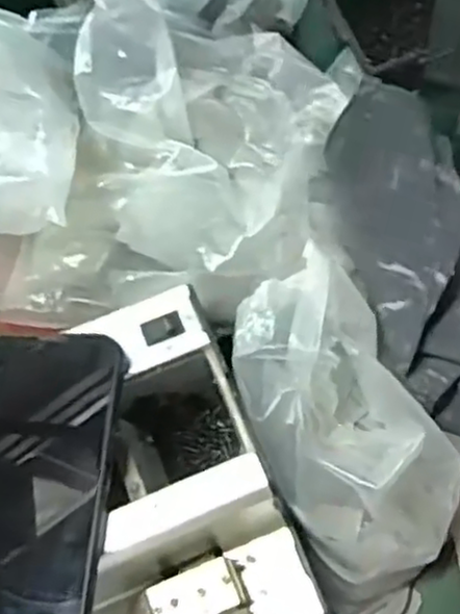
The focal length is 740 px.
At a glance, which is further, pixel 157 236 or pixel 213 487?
pixel 157 236

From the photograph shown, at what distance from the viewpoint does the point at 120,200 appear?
18.10 inches

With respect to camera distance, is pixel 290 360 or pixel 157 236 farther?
pixel 157 236

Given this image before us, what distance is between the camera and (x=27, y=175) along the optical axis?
0.426 meters

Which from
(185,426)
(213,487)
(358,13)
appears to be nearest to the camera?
(213,487)

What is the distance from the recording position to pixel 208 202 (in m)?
0.453

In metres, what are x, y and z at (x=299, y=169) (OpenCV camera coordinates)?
(0.044, -0.084, 0.474)

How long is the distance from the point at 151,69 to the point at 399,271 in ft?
0.693

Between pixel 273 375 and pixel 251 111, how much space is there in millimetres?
196

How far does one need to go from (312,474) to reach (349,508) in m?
0.033

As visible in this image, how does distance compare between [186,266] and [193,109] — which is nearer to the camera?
[186,266]

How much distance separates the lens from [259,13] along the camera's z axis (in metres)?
0.615

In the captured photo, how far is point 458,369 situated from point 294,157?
6.68 inches

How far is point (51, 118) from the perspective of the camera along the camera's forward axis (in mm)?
481

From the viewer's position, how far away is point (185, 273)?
17.13 inches

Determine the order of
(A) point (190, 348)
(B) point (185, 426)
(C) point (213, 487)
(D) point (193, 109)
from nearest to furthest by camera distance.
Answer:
1. (C) point (213, 487)
2. (A) point (190, 348)
3. (B) point (185, 426)
4. (D) point (193, 109)

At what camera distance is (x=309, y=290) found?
387 millimetres

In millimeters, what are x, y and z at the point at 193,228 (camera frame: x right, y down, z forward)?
(-20, -44, 443)

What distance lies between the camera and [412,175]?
477 mm

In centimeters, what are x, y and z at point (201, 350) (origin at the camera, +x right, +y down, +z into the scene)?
(-1.4, 2.3, 38.2)

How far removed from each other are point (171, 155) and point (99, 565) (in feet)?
0.839

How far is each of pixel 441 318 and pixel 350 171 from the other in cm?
11.2

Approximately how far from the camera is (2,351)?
15.02 inches
